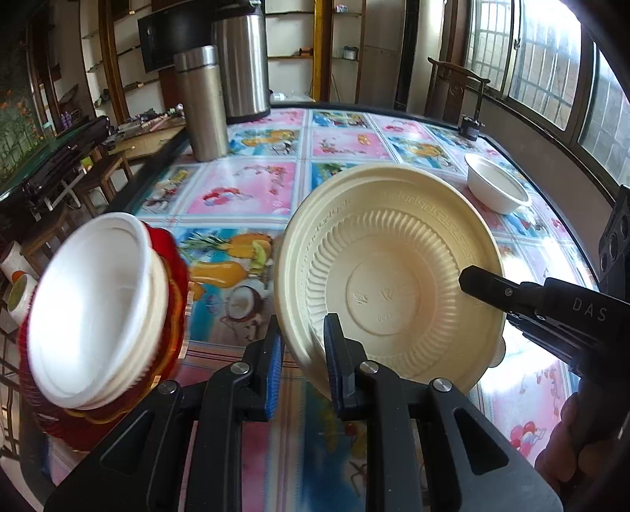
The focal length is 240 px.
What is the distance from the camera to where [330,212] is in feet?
0.463

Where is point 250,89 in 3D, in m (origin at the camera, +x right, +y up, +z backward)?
(-0.110, 0.356, -0.414)

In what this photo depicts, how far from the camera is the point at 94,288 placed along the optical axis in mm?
160

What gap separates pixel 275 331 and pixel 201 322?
0.315 feet

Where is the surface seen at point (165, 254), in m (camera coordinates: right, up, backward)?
(-0.101, 0.003, -0.161)

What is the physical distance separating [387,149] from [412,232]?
27.2 centimetres

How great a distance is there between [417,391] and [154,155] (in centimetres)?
51.1

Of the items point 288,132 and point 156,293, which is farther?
point 288,132

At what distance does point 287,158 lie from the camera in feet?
1.102

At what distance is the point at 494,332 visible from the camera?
110 millimetres

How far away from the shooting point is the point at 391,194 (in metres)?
0.152

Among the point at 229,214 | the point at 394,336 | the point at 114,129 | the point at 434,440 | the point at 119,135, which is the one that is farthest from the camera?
the point at 114,129

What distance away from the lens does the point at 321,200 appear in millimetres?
131

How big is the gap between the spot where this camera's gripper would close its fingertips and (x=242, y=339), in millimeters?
60

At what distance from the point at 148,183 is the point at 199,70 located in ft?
0.599

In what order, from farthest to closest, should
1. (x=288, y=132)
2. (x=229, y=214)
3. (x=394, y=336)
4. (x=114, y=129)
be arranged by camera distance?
(x=114, y=129)
(x=288, y=132)
(x=229, y=214)
(x=394, y=336)

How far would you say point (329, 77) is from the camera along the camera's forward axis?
1727mm

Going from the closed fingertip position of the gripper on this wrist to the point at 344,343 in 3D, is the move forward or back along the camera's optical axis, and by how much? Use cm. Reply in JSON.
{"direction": "back", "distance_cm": 4.0}

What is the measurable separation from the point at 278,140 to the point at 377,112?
32.7cm

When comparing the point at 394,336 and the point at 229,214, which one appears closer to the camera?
the point at 394,336

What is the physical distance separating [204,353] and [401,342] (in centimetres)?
13.6

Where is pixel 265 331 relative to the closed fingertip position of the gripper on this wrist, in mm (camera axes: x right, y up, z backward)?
(-27, -19, -39)

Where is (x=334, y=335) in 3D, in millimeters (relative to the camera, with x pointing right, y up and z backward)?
(13, -32, -96)

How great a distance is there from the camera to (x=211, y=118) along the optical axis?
29.5 centimetres

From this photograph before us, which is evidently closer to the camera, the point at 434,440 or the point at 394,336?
the point at 434,440

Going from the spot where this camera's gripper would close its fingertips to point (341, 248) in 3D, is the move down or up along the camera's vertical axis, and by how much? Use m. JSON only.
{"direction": "up", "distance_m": 0.041}

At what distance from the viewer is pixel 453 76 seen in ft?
3.328
